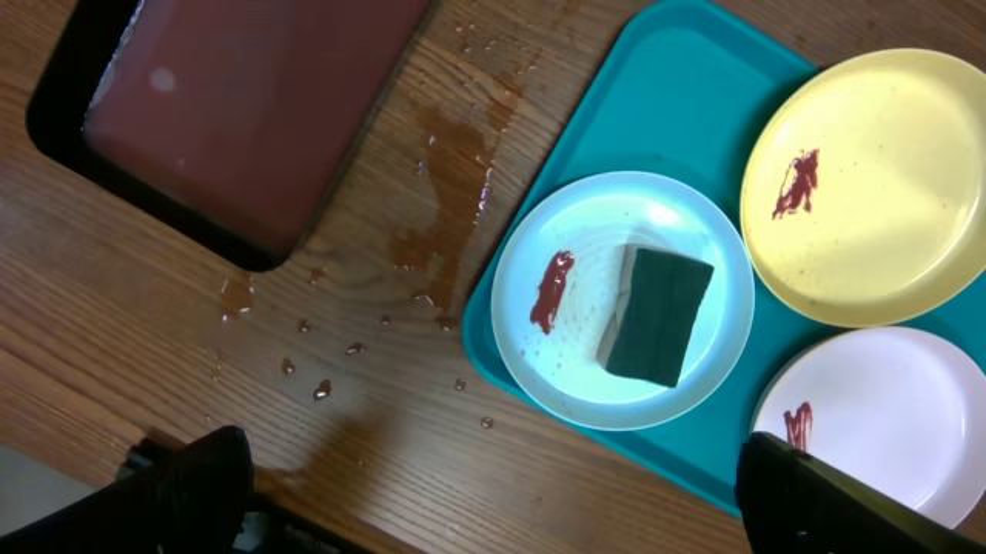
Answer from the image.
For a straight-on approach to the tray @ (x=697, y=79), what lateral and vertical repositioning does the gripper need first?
0.143 metres right, 0.044 metres up
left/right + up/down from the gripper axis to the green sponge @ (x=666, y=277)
0.117 metres right, 0.077 metres down
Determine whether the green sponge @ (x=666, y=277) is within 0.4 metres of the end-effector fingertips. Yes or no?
yes
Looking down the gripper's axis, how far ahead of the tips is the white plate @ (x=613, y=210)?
0.274 metres
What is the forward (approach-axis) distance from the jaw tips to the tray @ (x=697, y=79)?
0.307 metres
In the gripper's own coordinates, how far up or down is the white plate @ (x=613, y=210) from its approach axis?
0.042 metres down
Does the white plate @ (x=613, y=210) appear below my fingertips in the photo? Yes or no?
no
